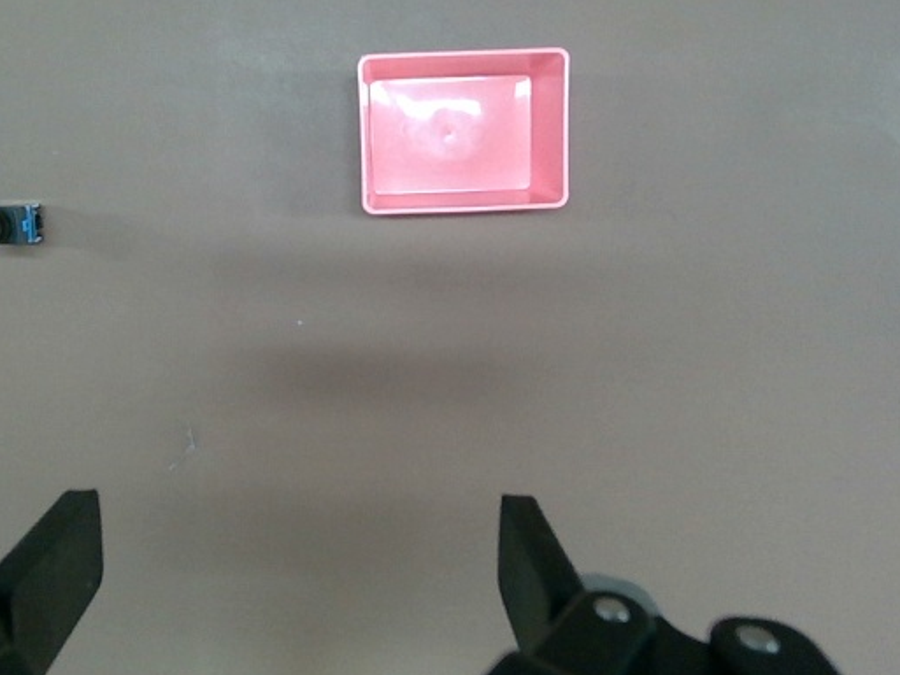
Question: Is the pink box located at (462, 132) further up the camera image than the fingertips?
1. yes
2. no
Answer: 1.

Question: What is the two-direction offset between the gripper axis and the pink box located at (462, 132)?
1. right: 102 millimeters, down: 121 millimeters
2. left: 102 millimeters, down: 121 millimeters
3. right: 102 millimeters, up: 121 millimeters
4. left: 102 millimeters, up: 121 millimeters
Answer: 3.

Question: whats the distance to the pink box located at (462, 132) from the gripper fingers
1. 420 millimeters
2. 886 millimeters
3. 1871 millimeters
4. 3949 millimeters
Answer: 1.

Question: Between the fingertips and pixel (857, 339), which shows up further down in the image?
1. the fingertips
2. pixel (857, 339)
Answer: 1.

